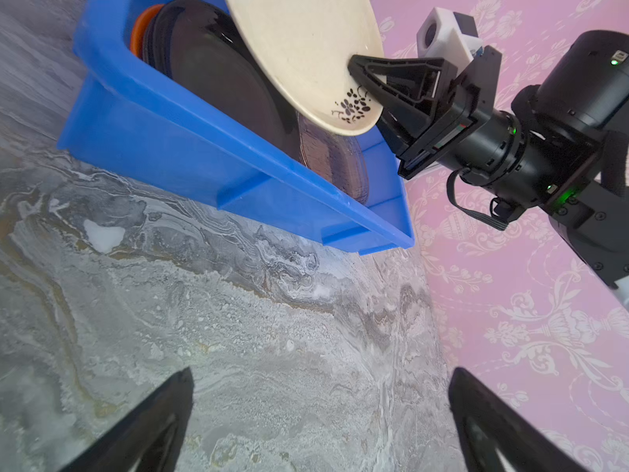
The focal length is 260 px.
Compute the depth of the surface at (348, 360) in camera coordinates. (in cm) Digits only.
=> 33.8
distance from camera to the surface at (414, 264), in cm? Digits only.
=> 67.8
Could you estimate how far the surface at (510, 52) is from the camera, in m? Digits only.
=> 0.498
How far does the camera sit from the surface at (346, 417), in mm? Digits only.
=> 305
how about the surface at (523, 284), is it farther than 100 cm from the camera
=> nope
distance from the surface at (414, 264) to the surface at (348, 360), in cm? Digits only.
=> 41.1
